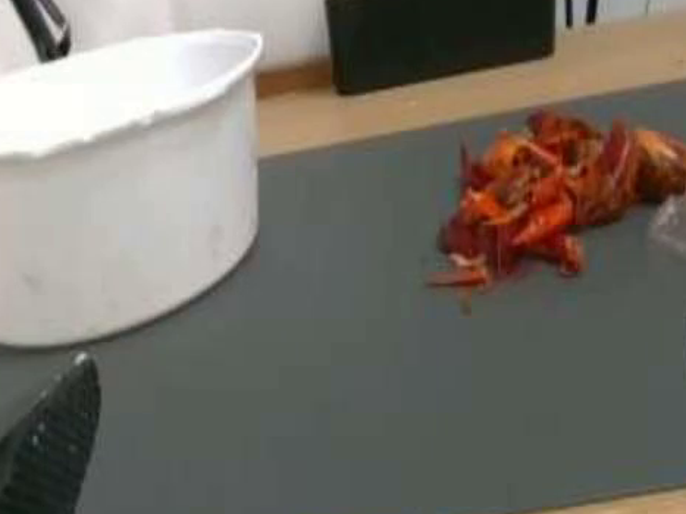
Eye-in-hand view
- Distance between pixel (529, 423) and pixel (243, 502) please
I need it in centimetres.
- 11.1cm
- quick q: pixel (554, 312) farther from cam than pixel (461, 72)?
- no
- How much larger is the depth of pixel (118, 300) than that of pixel (243, 502)? I need it in centimetres.
- 11.3cm
- How far into the scene is pixel (74, 87), counting from the camera? I need it in centimetres.
- 52.6cm
- Find the distance between pixel (461, 72) and pixel (503, 454). I need it in centimetres.
- 51.7cm
- how far away is pixel (503, 454) from the camera in this shot
I need it in centimetres.
- 26.1cm
- Please tell me the depth of pixel (529, 423) as seen from the camera. I need it in centimetres.
- 27.3cm
